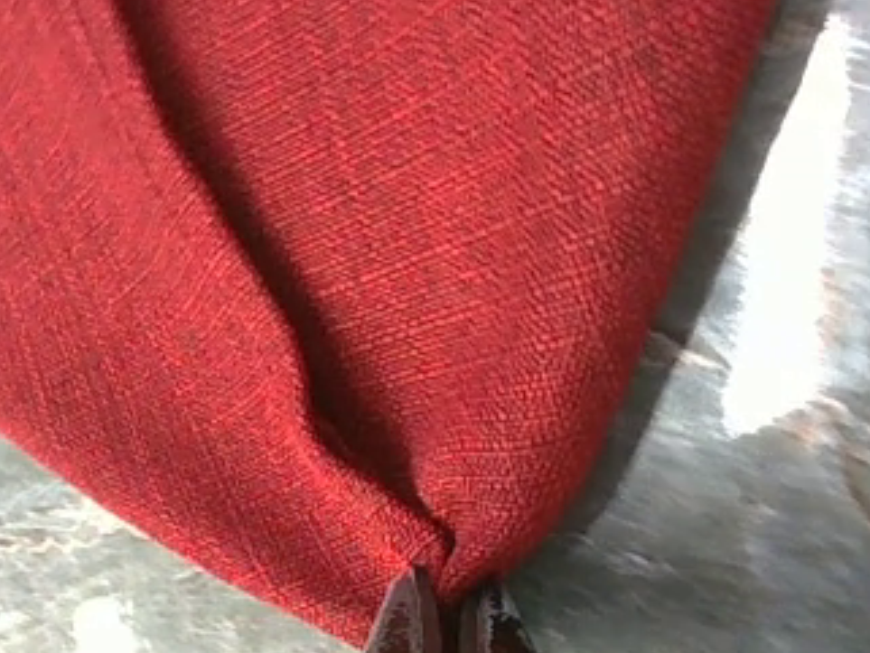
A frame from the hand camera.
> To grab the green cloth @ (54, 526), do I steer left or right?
No green cloth visible.
